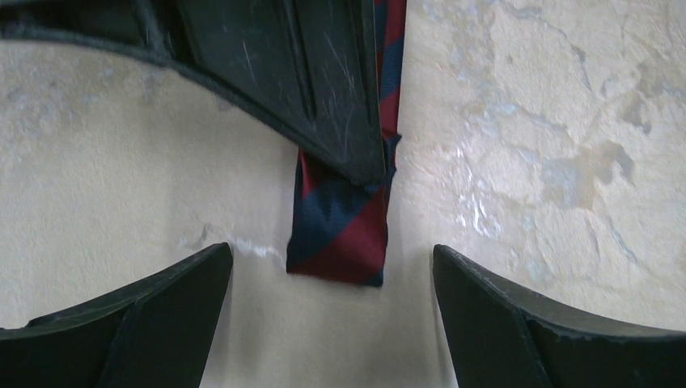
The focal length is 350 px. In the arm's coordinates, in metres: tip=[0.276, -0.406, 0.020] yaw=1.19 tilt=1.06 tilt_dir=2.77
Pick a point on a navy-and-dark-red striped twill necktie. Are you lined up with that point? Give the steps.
Navy-and-dark-red striped twill necktie: at (339, 236)
Going straight down, the gripper lands at: (330, 252)
Error right in the image ≈ 0.004 m
Error up in the image ≈ 0.006 m
Image right, in the arm's axes = (cos(yaw), sin(yaw)) = (cos(1.19), sin(1.19)) = (0.372, 0.928)
Image up, in the arm's axes = (-sin(yaw), cos(yaw)) = (-0.928, 0.372)
Move = error right · image right + error up · image up = 0.004 · (0.372, 0.928) + 0.006 · (-0.928, 0.372) = (-0.004, 0.006) m
Goal = tip + move = (0.276, -0.406) + (-0.004, 0.006) = (0.272, -0.400) m
Distance to move = √((-0.004)² + 0.006²) = 0.007 m
Lined up (within 0.02 m)? 0.007 < 0.02, so yes
